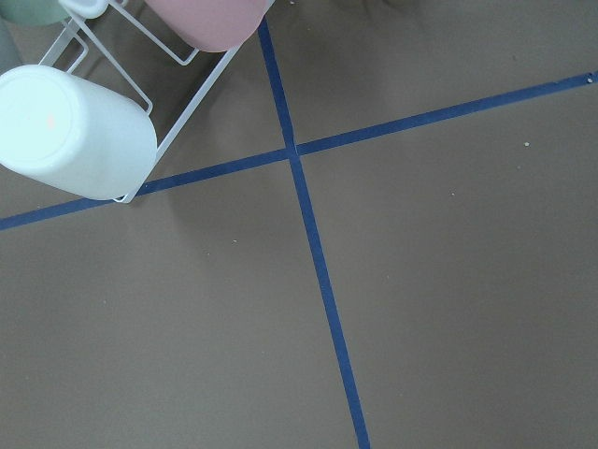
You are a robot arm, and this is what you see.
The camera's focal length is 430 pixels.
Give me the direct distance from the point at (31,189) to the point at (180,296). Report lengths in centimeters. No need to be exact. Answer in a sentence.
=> The vector from the point at (31,189) to the point at (180,296) has a length of 16 cm.
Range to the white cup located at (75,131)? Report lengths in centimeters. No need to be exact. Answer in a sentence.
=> From the viewpoint of this photo, the white cup located at (75,131) is 22 cm away.
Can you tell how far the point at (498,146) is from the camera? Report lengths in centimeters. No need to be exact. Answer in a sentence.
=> The point at (498,146) has a depth from the camera of 37 cm.
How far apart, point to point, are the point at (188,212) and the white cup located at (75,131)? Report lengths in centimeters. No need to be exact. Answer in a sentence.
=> As the crow flies, the point at (188,212) to the white cup located at (75,131) is 16 cm.
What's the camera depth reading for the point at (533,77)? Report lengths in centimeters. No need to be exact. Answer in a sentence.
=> From where the picture was taken, the point at (533,77) is about 37 cm away.
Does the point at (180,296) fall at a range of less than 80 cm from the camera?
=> Yes.
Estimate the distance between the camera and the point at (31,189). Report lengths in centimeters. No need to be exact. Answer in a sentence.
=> Seen from the camera, the point at (31,189) lies at a depth of 38 cm.
